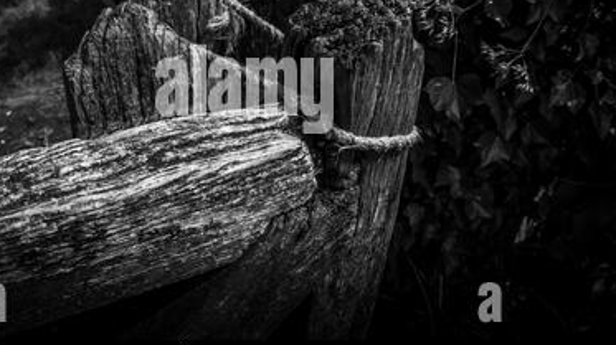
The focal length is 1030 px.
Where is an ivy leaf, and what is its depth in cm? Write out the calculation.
Position in the image: (445, 98)
Edges: (433, 78), (458, 121)
Span in pixels = √((458 − 433)² + (121 − 78)²) = 50 px
Real span ≈ 6.7 cm
Distance = focal length × real span ÷ span in pixels = 1030 × 6.7 ÷ 50 = 138.0 cm
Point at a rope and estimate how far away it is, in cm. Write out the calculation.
Position in the image: (359, 139)
Edges: (281, 124), (413, 146)
Span in pixels = √((413 − 281)² + (146 − 124)²) = 134 px
Real span ≈ 14.1 cm
Distance = focal length × real span ÷ span in pixels = 1030 × 14.1 ÷ 134 = 108.4 cm
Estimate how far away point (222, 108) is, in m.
1.03
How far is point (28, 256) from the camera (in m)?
0.93
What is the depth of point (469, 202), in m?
1.49
